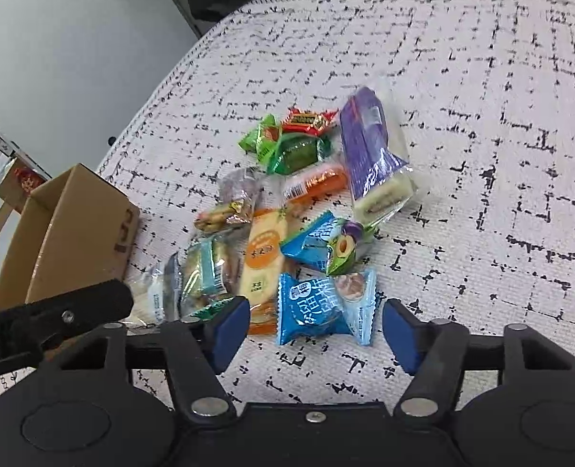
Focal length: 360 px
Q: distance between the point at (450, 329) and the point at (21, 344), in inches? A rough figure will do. Around 5 in.
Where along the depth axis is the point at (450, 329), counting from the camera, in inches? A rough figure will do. Around 3 in.
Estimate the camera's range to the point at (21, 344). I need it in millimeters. About 91 mm from the camera.
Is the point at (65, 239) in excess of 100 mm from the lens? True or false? true
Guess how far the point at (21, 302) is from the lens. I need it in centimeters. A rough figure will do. It's 35 cm away.
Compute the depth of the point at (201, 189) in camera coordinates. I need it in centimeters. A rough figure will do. The depth is 36 cm.
